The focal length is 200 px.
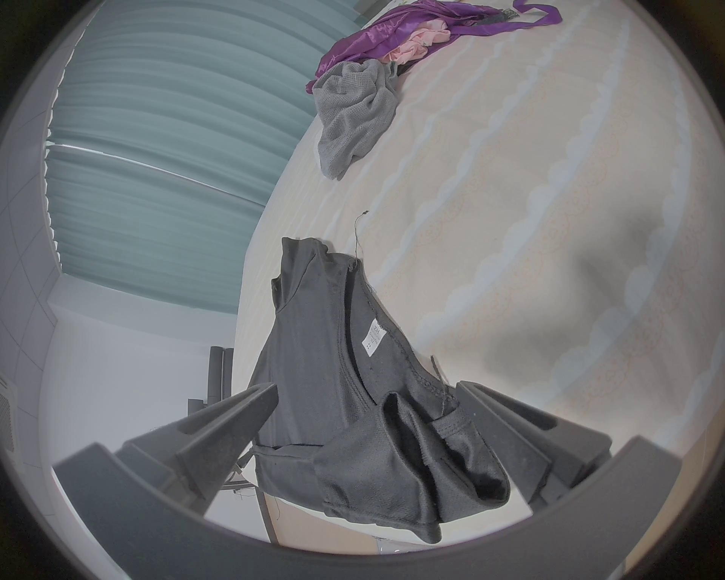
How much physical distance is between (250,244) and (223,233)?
40.4 centimetres

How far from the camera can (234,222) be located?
1392 mm

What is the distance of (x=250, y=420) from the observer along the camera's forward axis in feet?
0.21

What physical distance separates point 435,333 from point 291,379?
0.25 metres

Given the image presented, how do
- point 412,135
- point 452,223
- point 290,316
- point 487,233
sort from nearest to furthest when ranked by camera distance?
point 487,233
point 452,223
point 412,135
point 290,316

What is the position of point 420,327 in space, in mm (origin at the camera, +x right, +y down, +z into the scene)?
(46, 29, 147)

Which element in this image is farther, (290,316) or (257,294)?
(257,294)

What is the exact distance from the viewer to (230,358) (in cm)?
194.6

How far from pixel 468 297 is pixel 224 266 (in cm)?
216.0

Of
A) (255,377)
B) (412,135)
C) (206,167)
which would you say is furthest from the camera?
(206,167)

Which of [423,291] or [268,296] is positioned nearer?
[423,291]

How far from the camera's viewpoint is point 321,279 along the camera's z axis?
0.924 feet

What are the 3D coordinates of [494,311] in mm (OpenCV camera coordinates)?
(84, 14, 108)

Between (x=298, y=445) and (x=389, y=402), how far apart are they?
20.7cm

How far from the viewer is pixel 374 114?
0.23 meters

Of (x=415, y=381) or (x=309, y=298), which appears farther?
(x=309, y=298)

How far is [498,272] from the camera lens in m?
0.11

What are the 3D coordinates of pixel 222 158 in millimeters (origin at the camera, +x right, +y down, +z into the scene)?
(-953, -900, 991)

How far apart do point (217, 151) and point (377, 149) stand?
1413mm

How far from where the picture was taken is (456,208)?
143 millimetres

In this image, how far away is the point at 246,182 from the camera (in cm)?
118.8

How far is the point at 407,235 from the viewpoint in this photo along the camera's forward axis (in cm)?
17.7

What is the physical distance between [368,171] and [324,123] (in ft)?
0.43
